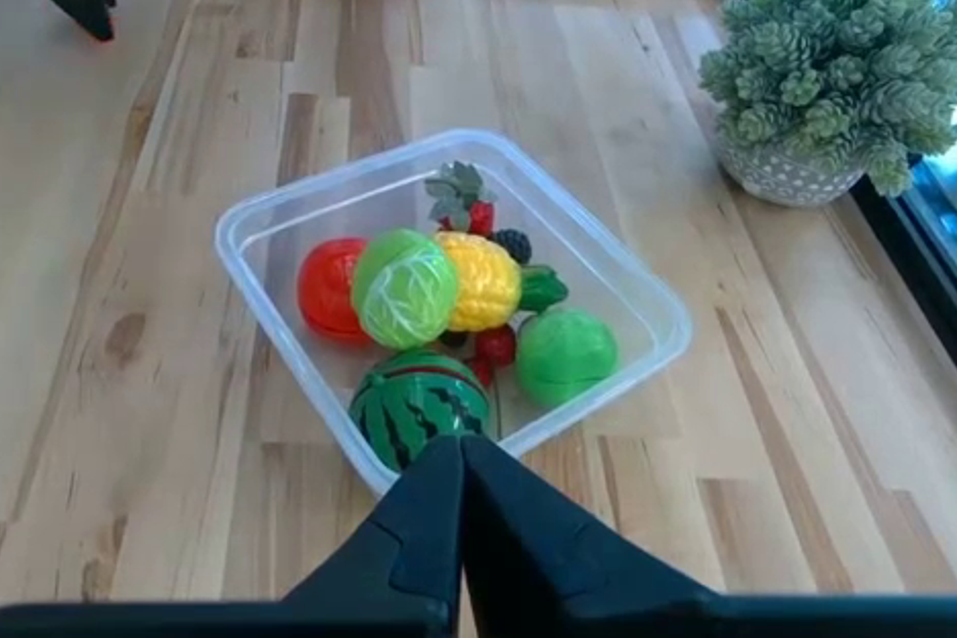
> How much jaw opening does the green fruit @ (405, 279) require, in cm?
Width-wise, the green fruit @ (405, 279) comes in at 4.7cm.
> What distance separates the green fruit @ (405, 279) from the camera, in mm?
Measured from the camera, the green fruit @ (405, 279) is 284mm away.
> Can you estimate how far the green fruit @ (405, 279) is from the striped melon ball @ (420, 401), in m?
distance from the striped melon ball @ (420, 401) to the green fruit @ (405, 279) is roughly 0.053m
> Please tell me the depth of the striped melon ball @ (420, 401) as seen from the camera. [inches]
The distance from the camera to the striped melon ball @ (420, 401) is 10.8in.
